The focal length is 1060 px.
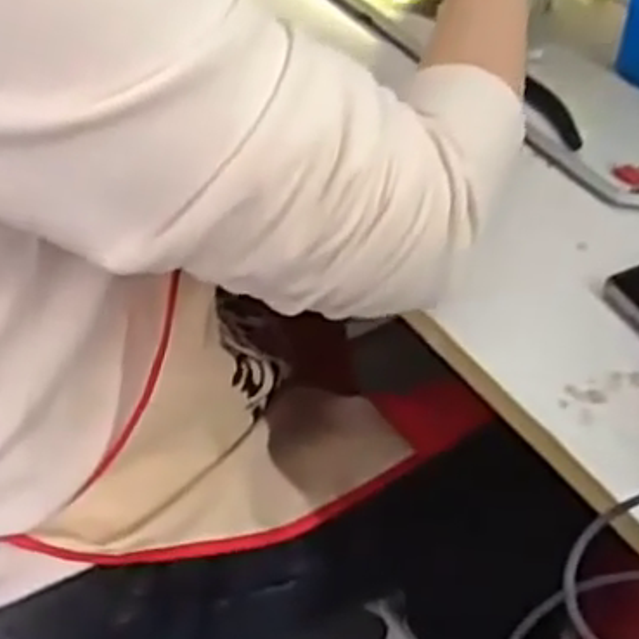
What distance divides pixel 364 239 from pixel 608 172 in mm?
220

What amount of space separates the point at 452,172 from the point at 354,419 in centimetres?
29.0

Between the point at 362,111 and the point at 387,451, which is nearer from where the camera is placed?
the point at 362,111

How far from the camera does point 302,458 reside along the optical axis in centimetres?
68.5

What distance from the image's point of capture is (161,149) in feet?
1.278

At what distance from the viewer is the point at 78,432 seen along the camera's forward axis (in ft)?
1.829

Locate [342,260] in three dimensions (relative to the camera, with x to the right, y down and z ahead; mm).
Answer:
(9, -24, 437)

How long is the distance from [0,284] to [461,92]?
22.4 cm

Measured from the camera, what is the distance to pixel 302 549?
648 millimetres

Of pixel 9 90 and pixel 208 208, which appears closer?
pixel 9 90

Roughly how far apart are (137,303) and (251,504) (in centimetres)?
15.1

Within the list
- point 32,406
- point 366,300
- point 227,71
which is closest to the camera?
point 227,71

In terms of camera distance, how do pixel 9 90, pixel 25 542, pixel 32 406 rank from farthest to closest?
1. pixel 25 542
2. pixel 32 406
3. pixel 9 90

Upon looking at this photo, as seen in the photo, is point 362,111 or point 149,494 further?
point 149,494

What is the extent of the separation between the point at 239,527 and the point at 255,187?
0.276m

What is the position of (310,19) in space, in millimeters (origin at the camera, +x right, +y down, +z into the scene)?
(-7, -209, 744)

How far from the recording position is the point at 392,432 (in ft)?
2.265

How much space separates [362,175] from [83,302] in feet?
0.533

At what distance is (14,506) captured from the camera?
550 millimetres

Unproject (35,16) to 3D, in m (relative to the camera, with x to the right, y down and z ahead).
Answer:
(-0.094, -0.100, 0.349)

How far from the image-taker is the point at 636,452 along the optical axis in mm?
472

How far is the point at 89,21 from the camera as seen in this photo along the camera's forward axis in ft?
1.170

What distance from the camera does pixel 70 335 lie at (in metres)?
0.513
